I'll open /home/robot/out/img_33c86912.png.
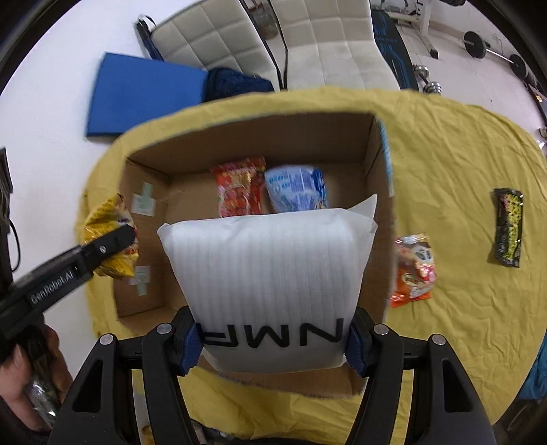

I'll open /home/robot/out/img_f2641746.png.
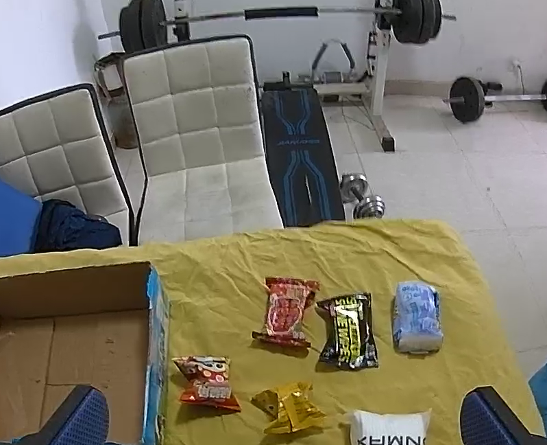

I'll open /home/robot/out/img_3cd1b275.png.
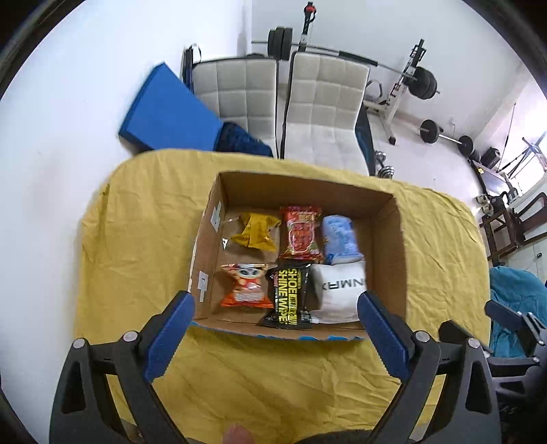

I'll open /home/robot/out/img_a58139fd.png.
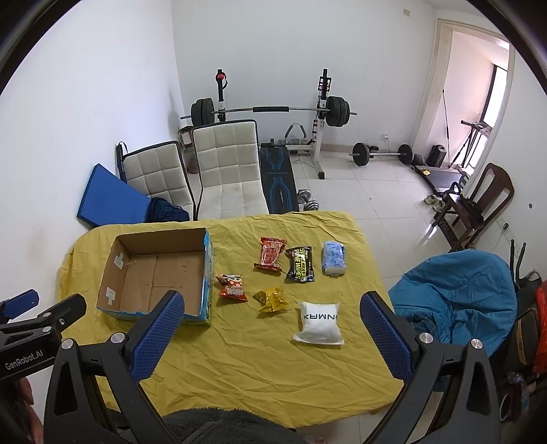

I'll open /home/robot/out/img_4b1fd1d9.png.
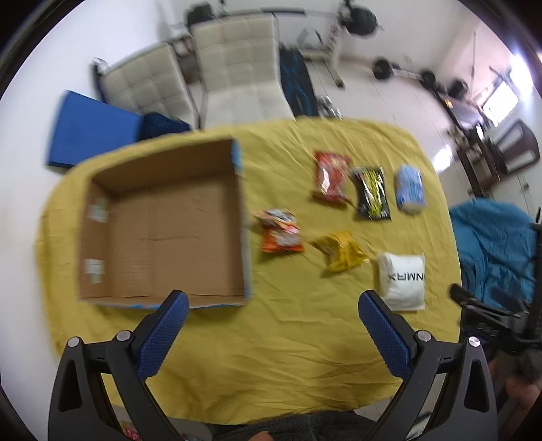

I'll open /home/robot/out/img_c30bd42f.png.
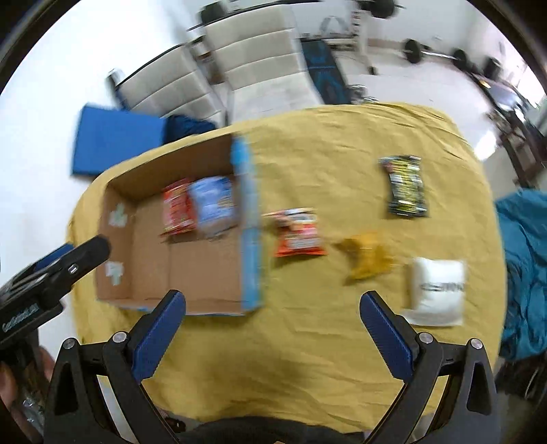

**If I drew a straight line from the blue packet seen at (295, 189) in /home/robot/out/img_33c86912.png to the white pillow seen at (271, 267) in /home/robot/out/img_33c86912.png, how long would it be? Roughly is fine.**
15 cm.

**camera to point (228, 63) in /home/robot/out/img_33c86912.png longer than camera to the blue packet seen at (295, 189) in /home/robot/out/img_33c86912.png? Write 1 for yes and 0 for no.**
1

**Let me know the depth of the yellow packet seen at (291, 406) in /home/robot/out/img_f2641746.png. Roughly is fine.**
48 cm.

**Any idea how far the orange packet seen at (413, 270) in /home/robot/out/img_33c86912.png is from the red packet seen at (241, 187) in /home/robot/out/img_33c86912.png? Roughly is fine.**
22 cm.

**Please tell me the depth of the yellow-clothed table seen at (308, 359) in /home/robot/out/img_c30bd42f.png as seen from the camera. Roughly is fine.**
28 cm.

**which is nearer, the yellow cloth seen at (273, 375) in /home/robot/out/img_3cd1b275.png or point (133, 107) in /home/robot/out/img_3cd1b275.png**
The yellow cloth seen at (273, 375) in /home/robot/out/img_3cd1b275.png.

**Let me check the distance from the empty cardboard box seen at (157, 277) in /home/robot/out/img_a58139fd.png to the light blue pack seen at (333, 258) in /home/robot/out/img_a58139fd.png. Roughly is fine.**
54 cm.

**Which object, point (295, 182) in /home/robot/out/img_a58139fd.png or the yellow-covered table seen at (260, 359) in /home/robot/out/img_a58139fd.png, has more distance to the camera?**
Point (295, 182) in /home/robot/out/img_a58139fd.png.

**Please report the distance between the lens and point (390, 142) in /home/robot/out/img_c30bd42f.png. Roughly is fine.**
33 cm.

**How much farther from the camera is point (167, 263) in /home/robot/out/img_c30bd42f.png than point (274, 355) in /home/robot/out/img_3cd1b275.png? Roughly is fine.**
5 cm.

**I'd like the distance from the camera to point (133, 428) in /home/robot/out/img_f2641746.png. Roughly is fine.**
49 cm.

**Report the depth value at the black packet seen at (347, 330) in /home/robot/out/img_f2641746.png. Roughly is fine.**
58 cm.

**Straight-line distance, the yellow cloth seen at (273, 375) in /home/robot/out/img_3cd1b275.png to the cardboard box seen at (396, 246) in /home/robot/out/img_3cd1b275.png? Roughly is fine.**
32 cm.

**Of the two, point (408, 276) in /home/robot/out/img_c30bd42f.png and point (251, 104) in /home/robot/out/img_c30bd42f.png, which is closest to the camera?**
Point (408, 276) in /home/robot/out/img_c30bd42f.png.

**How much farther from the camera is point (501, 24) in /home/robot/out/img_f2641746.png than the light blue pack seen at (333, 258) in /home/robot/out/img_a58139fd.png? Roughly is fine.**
148 cm.

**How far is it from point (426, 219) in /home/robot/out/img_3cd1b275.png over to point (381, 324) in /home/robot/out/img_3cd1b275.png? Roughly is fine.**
53 cm.

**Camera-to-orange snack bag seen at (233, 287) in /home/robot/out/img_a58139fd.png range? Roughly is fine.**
53 cm.

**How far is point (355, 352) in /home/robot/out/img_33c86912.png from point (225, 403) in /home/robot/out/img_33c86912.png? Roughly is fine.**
35 cm.

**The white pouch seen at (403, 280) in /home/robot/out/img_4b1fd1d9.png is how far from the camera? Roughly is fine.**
31 cm.

